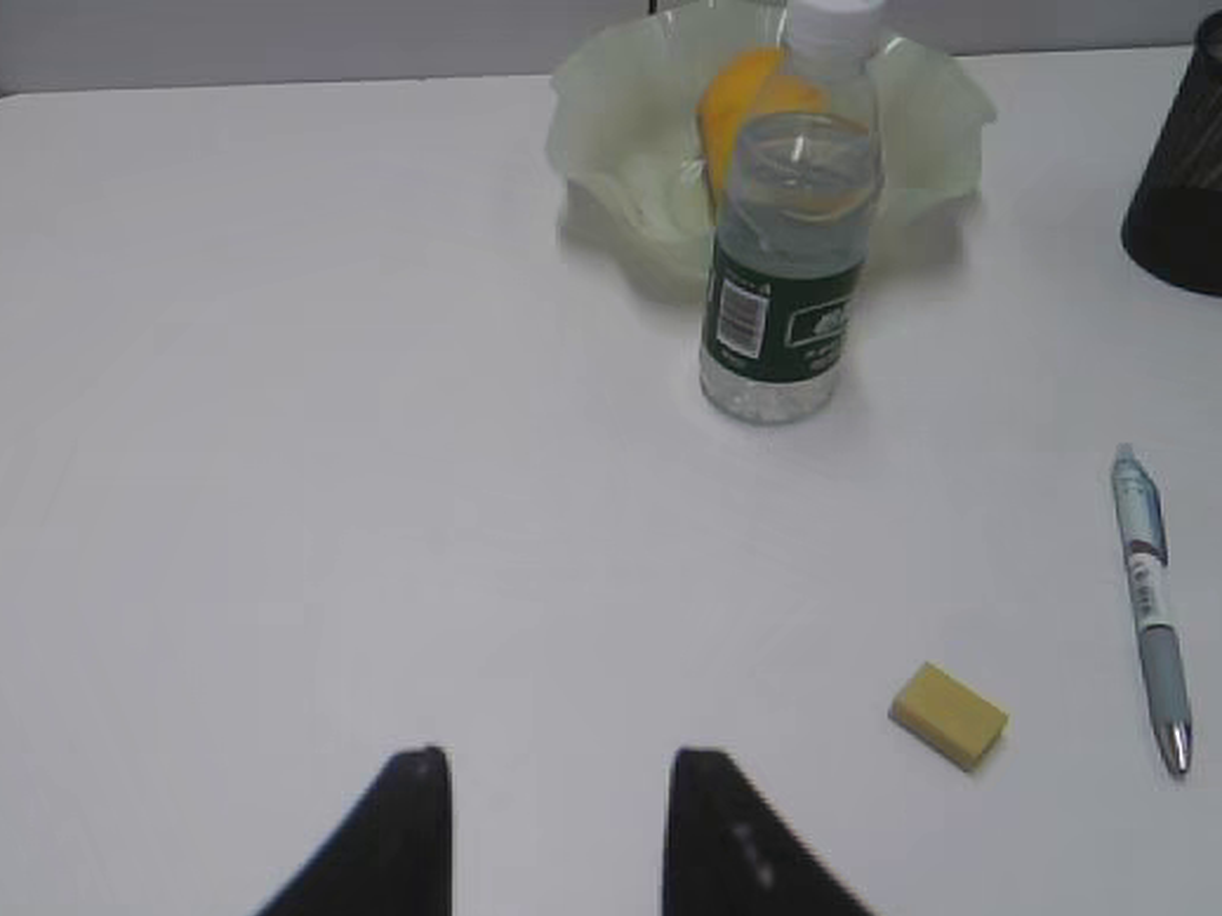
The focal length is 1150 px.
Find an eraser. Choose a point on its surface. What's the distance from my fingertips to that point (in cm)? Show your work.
Where the fingertips would meet: at (556, 866), depth ≈ 12.0 cm
Eraser: at (952, 714), depth ≈ 38.5 cm
Forward = object depth - fingertip depth = 38.5 - 12.0 = 26.5 cm
Right of the fingertips ≈ 13.7 cm
Down from the fingertips ≈ 2.8 cm
Distance = √(forward² + right² + down²) = √(26.5² + 13.7² + 2.8²) = 30.0 cm
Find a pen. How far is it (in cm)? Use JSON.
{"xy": [1147, 613], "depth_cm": 41.3}
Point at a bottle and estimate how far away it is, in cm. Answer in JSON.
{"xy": [789, 262], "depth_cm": 42.9}
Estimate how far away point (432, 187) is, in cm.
61.5
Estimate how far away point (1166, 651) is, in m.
0.401
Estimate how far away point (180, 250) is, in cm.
58.4
